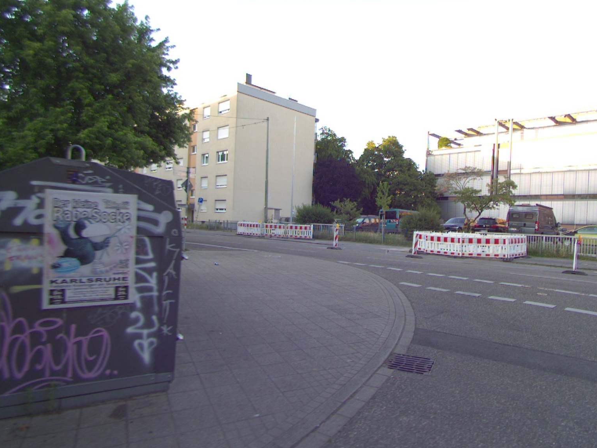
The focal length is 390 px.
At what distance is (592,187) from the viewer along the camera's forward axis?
47379 millimetres

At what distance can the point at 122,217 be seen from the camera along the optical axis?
309cm

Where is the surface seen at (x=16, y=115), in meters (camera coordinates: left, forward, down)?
(11.38, 16.60, -4.25)

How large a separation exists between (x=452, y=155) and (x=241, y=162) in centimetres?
3647

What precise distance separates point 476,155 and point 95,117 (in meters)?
56.5

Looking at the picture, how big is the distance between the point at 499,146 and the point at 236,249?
54689mm

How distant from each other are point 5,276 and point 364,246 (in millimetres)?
20495

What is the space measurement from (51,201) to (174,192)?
176ft

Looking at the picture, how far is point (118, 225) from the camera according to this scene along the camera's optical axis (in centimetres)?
309

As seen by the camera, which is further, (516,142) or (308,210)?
(516,142)

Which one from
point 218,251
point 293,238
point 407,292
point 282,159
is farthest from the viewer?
point 282,159

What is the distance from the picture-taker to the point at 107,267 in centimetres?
310

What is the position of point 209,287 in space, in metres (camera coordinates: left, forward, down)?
(1.64, 7.32, 1.13)

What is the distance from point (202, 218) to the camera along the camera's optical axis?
160 ft

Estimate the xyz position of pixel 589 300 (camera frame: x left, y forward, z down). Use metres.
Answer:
(-5.46, 6.85, 1.38)

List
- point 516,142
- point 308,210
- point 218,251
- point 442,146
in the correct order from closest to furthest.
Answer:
point 218,251, point 308,210, point 516,142, point 442,146

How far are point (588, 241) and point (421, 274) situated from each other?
18292 mm

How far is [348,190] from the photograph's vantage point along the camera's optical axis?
51.2 m

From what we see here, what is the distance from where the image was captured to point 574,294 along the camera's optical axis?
7.41 m

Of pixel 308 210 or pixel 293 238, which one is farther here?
pixel 308 210

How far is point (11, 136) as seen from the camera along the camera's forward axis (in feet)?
53.2

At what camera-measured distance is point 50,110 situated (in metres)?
15.1

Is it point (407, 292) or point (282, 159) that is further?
point (282, 159)
